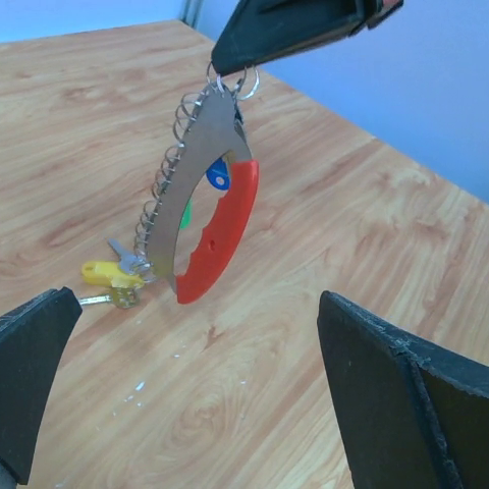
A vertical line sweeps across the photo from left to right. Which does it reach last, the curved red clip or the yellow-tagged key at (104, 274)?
The curved red clip.

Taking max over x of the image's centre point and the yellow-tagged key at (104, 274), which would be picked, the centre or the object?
The centre.

